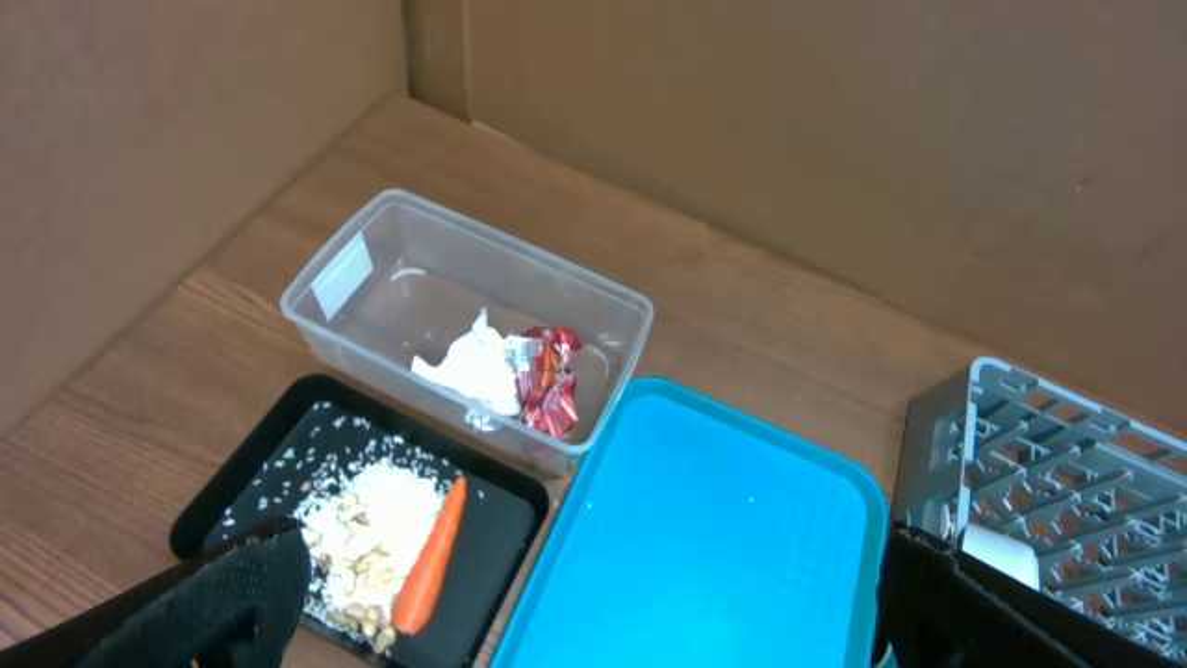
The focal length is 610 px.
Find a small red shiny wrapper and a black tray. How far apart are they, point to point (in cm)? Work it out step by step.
Small red shiny wrapper: at (546, 379), depth ≈ 59.9 cm
Black tray: at (509, 509), depth ≈ 56.9 cm
Difference in the image plane ≈ 12.5 cm
Depth difference = 59.9 - 56.9 = 3.0 cm
Total distance = √(difference in the image plane² + depth difference²) = √(12.5² + 3.0²) = 12.9 cm
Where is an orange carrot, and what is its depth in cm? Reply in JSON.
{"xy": [414, 603], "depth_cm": 50.1}
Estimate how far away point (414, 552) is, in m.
0.532
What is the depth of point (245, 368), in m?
0.607
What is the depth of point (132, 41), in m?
0.495
